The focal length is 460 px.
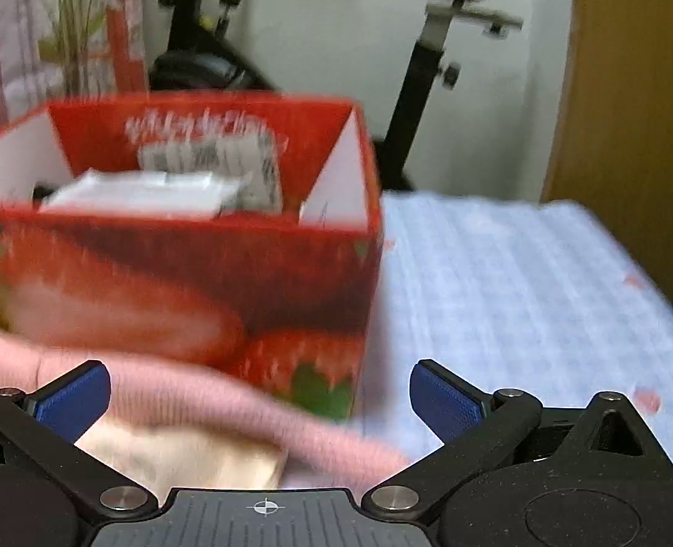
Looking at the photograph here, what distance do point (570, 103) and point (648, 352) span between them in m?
0.400

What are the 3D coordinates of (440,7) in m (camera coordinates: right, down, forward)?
(0.230, -0.526, 0.803)

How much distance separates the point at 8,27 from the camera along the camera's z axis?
1.812 feet

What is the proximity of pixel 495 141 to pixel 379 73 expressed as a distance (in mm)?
369

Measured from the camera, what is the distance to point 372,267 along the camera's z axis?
0.196 m

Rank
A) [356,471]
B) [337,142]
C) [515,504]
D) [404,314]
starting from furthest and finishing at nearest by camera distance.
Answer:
[337,142], [404,314], [356,471], [515,504]

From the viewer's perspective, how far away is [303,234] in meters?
0.187

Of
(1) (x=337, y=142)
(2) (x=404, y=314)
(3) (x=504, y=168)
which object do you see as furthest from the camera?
(3) (x=504, y=168)

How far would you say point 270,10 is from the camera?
3.766ft

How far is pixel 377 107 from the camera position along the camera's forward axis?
1.222m

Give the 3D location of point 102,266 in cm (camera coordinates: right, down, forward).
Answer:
(-10.9, -0.3, 19.7)

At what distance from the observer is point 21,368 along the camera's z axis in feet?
0.683

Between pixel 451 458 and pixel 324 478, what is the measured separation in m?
0.171

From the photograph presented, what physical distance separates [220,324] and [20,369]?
12.2 cm

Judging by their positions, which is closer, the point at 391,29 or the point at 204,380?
the point at 204,380

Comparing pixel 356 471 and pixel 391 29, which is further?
pixel 391 29

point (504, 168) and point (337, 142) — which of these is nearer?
point (337, 142)

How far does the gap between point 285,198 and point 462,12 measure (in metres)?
0.668

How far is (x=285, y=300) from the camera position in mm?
205

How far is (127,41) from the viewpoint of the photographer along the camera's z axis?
0.846m

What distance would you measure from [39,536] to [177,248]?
0.160 metres

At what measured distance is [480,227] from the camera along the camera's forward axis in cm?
47.0

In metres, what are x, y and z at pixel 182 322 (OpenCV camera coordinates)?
(-0.074, 0.024, 0.214)
